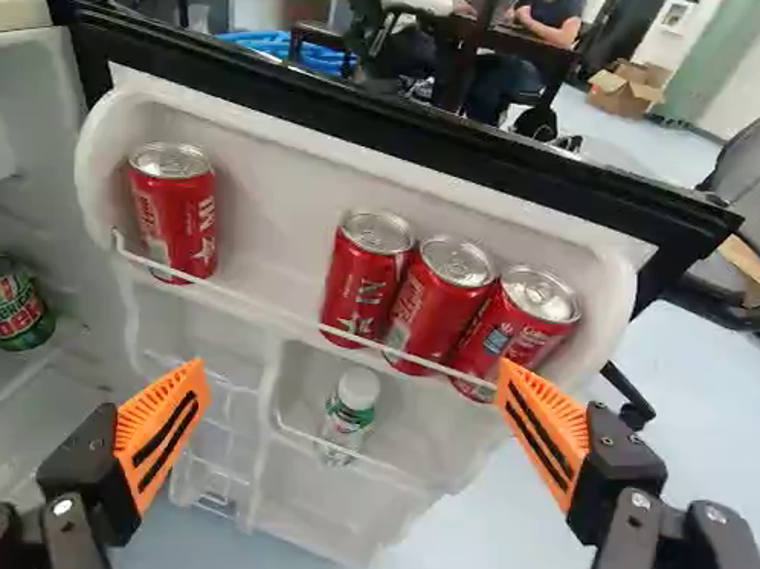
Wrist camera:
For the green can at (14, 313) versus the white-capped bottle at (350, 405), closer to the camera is the white-capped bottle.
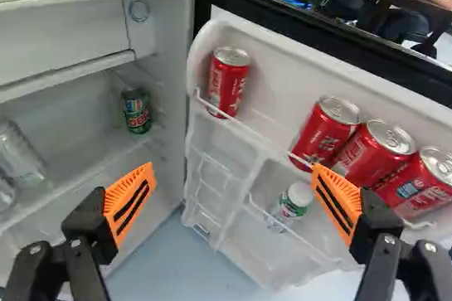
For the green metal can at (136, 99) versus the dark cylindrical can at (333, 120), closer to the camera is the dark cylindrical can.
